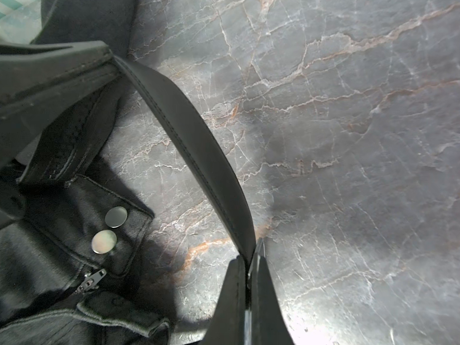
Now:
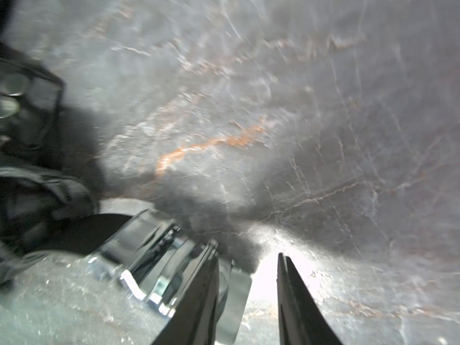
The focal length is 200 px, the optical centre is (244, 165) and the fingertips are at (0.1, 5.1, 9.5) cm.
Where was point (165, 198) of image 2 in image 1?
[192, 286]
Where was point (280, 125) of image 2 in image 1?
[284, 224]
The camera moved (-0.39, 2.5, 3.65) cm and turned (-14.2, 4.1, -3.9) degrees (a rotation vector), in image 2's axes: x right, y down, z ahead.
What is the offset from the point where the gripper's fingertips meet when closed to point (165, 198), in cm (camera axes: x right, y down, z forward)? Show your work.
Match in image 1: (192, 286)
Lens distortion: small, but non-square pixels can throw off triangulation
Depth ≈ 14.1 cm
Right of the camera = (x − centre x) × depth ÷ focal length = (165 − 244) × 14.1 ÷ 200 = -5.6 cm
Down from the camera = (y − centre y) × depth ÷ focal length = (198 − 165) × 14.1 ÷ 200 = 2.3 cm
Offset = (right, down, depth) − fingertips = (-5.6, 2.3, 14.1) − (0.1, 5.1, 9.5) = (-5.7, -2.8, 4.6) cm
If I closed now, would that point be between the fingertips? no
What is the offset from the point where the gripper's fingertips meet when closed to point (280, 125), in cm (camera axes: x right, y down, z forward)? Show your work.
Match in image 1: (284, 224)
Lens distortion: small, but non-square pixels can throw off triangulation
Depth ≈ 11.0 cm
Right of the camera ≈ 2.0 cm
Down from the camera ≈ -2.0 cm
Offset = (right, down, depth) − fingertips = (2.0, -2.0, 11.0) − (0.1, 5.1, 9.5) = (1.9, -7.1, 1.5) cm
If I closed now, would that point be between the fingertips? no
